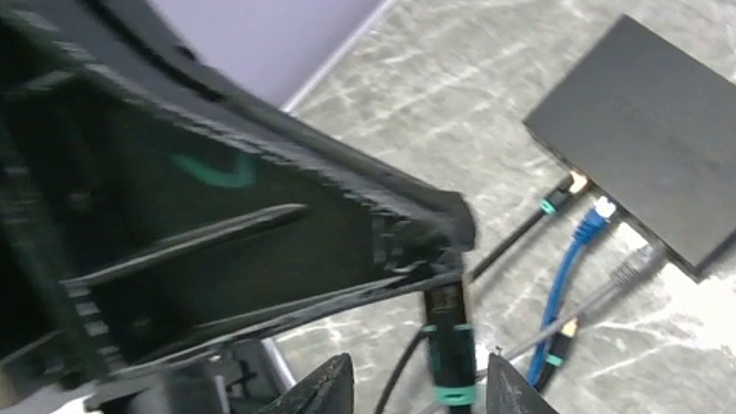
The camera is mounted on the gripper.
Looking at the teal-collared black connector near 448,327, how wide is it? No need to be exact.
1 centimeter

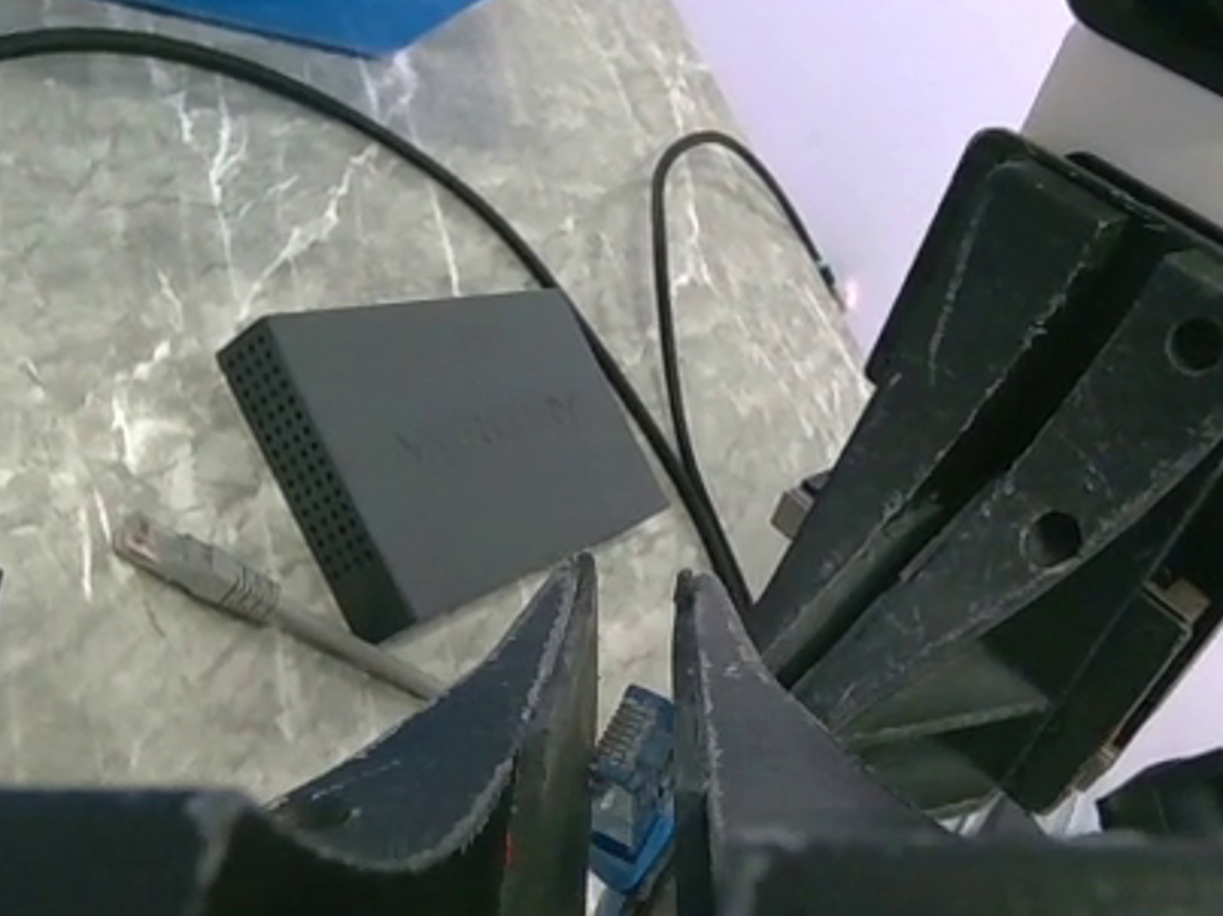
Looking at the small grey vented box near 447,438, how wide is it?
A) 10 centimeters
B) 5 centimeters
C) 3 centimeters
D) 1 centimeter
A

